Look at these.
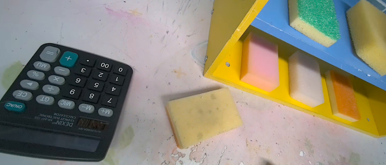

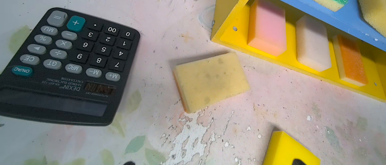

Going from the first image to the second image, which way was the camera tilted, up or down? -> Down.
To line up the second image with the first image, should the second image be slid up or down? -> Down.
